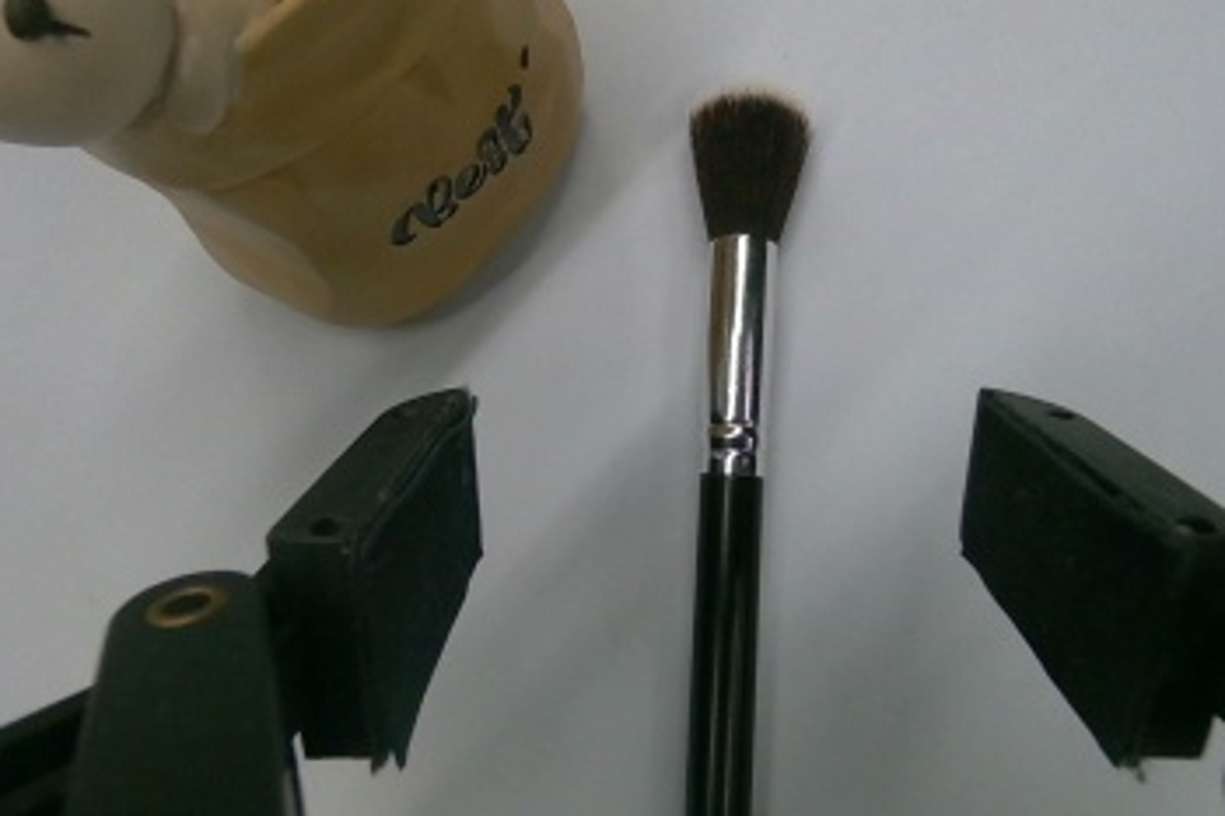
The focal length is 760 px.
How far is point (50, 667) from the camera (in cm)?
15.9
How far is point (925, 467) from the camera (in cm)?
14.5
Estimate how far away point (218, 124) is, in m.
0.093
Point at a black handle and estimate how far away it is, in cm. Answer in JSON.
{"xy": [722, 663], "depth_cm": 13.3}
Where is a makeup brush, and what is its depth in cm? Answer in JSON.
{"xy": [750, 127], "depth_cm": 14.4}
